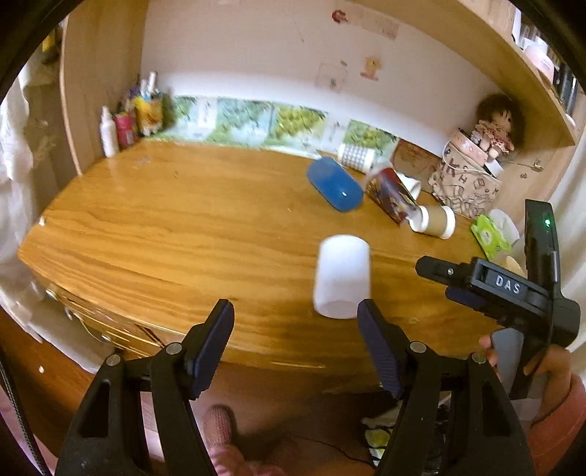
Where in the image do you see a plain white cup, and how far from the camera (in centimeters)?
342,276, 25.1 centimetres
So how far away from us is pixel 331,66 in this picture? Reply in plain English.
The image puts pixel 331,66 at a depth of 43.1 centimetres.
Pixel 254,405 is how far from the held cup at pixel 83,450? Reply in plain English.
I can't see the held cup here.
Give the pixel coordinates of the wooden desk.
164,227
